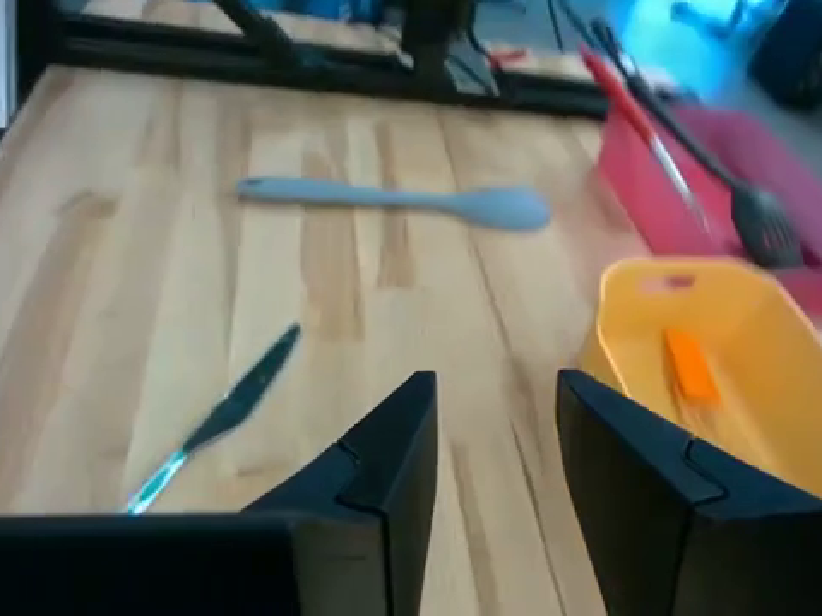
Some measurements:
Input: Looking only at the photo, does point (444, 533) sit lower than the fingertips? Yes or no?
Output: Yes
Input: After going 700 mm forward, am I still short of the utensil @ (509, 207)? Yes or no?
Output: No
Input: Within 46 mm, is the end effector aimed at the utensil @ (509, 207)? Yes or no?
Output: No
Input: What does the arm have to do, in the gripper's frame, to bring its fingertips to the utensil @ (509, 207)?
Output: 40 mm right, then 42 mm down, then 411 mm forward
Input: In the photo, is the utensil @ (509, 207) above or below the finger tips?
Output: Above
